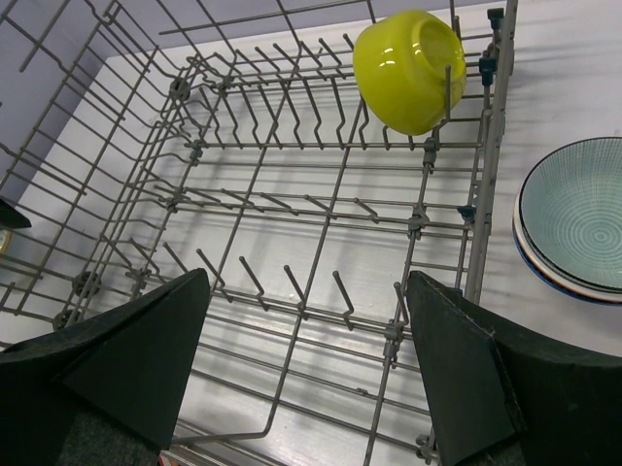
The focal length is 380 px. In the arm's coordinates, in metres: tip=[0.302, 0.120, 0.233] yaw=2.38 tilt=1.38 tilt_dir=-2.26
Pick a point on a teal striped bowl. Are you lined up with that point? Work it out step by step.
Teal striped bowl: pixel (573, 223)
Where the gripper would land, going straight down: (409, 362)
Offset right in the image ≈ 0.138 m
Offset up in the image ≈ 0.081 m
Image right, in the arm's axes = (cos(yaw), sin(yaw)) = (cos(2.38), sin(2.38)) = (-0.724, 0.690)
Image up, in the arm's axes = (-sin(yaw), cos(yaw)) = (-0.690, -0.724)
Move = offset right × image right + offset up × image up = 0.138 × (-0.724, 0.690) + 0.081 × (-0.690, -0.724) = (-0.156, 0.037) m
Target = tip + move = (0.302, 0.120) + (-0.156, 0.037) = (0.146, 0.157) m
Distance to move = √((-0.156)² + 0.037²) = 0.160 m
Lined up (within 0.02 m)? 0.160 ≥ 0.02, so no
